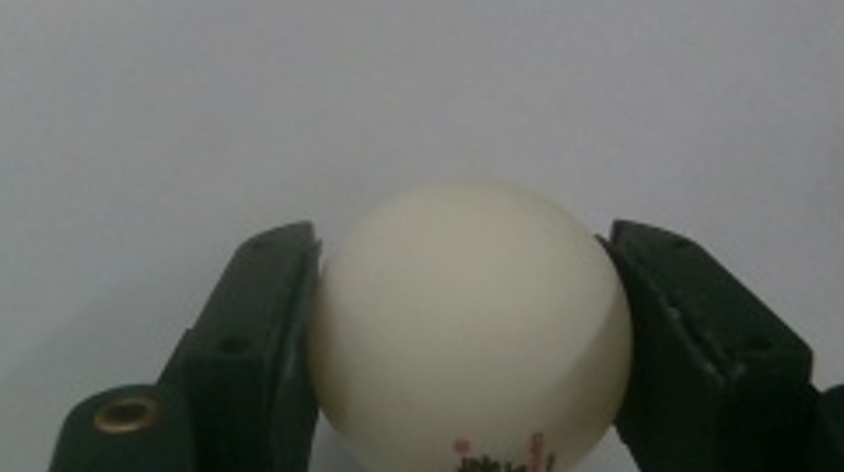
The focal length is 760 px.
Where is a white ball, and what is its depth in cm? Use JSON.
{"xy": [467, 337], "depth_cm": 6.8}
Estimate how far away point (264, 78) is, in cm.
16.6
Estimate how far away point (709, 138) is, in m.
0.178
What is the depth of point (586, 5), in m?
0.197
